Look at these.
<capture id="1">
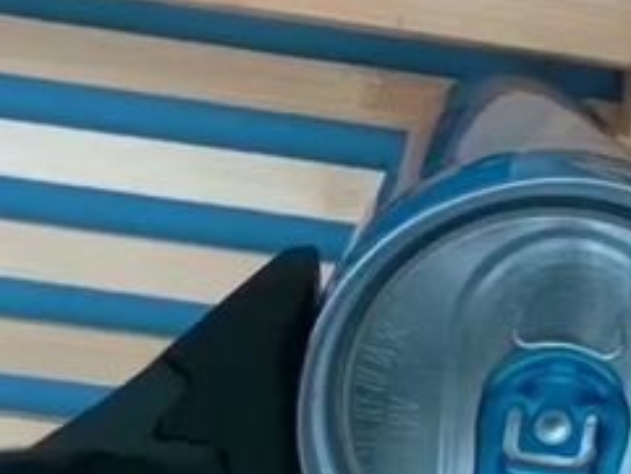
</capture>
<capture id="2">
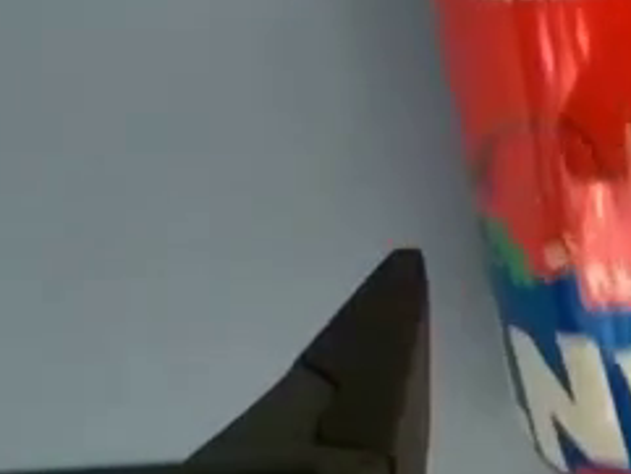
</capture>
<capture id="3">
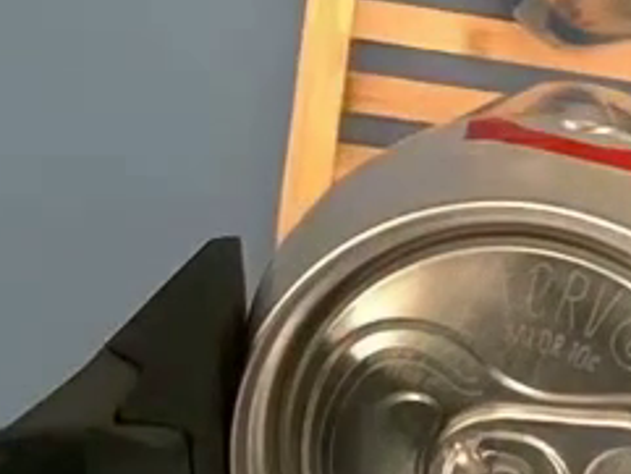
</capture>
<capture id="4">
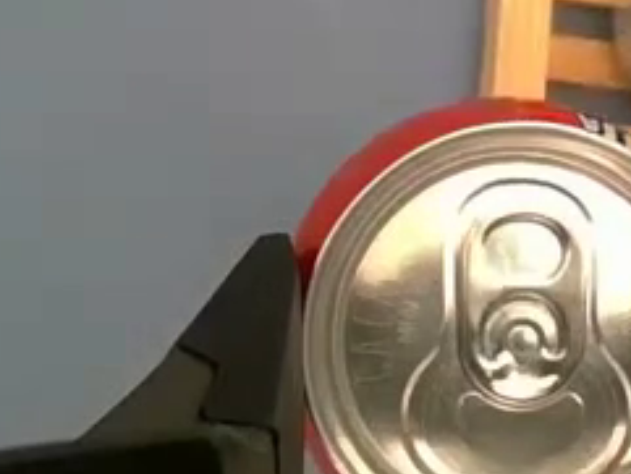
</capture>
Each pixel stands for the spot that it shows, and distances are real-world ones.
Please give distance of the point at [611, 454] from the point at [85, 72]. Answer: roughly 8.8 inches
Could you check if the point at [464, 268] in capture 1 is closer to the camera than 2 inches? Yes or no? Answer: no
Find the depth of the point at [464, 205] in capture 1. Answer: roughly 3.4 inches
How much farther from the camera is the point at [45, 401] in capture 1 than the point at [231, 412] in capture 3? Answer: 7.1 inches
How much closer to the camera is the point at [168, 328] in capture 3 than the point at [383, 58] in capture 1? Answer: 5.7 inches
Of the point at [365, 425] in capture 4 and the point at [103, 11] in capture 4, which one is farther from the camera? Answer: the point at [103, 11] in capture 4
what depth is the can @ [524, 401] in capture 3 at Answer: roughly 3.0 inches
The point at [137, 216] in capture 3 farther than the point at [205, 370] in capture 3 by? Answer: roughly 9.5 inches
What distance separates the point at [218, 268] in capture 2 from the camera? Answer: roughly 6.7 inches
